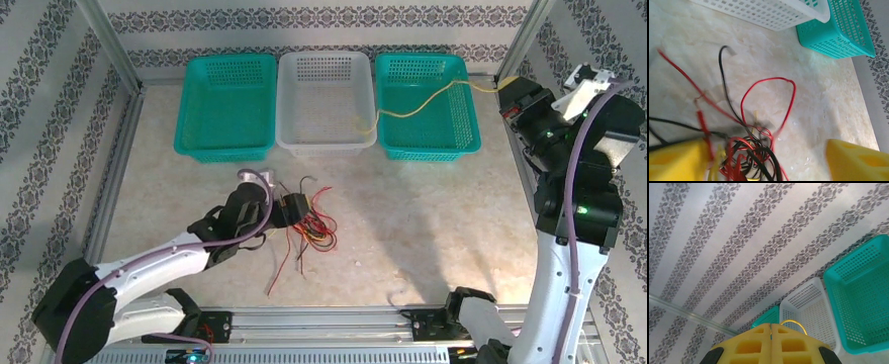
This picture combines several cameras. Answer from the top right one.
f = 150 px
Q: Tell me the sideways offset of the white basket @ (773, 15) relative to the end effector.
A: About 8 millimeters to the right, I think.
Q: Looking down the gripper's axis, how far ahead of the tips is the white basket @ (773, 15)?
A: Looks like 207 millimeters.
